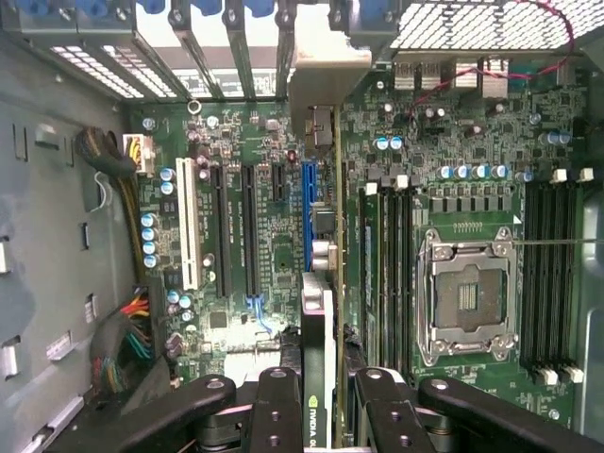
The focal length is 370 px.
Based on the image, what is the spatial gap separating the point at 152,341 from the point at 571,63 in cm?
32.6

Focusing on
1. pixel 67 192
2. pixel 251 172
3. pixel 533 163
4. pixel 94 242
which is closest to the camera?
pixel 67 192

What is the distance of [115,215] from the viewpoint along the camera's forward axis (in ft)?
0.759

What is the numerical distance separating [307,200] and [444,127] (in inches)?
4.36

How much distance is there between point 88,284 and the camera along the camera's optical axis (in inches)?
7.68

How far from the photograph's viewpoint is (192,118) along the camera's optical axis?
0.248 m

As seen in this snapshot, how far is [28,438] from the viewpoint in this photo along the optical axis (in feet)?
0.471

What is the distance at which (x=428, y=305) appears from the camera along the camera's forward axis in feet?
0.888

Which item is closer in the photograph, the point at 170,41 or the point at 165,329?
the point at 170,41

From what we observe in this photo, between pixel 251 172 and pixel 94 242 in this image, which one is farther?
pixel 251 172

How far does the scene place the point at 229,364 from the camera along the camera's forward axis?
262 mm

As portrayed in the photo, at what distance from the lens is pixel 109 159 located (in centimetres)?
18.8

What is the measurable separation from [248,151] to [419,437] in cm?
21.0

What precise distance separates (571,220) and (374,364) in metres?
0.181

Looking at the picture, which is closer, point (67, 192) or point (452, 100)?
point (67, 192)

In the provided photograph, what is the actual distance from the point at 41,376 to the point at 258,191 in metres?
0.156

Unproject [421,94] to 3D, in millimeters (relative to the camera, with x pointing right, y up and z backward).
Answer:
(83, 94, -255)

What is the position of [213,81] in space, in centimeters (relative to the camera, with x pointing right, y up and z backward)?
(-4.9, 8.4, -20.9)

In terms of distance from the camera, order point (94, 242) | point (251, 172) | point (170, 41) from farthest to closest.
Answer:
point (251, 172) > point (94, 242) > point (170, 41)

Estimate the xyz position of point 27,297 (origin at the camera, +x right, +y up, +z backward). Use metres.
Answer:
(-0.110, -0.027, -0.148)

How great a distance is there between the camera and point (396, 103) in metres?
0.255

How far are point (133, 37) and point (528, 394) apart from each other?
0.348 m

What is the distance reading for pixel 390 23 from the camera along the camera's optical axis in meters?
0.146
